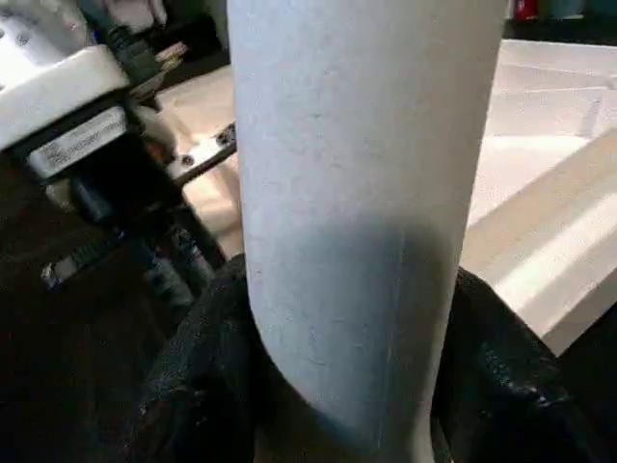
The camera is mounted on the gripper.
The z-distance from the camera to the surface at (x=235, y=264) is 9.0 centimeters.
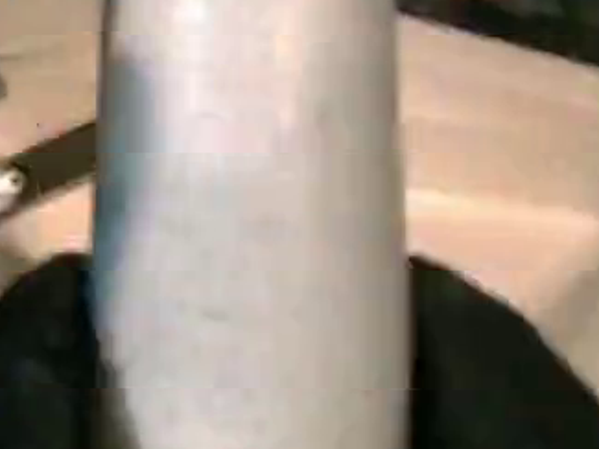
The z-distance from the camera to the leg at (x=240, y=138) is 8.5 centimeters.
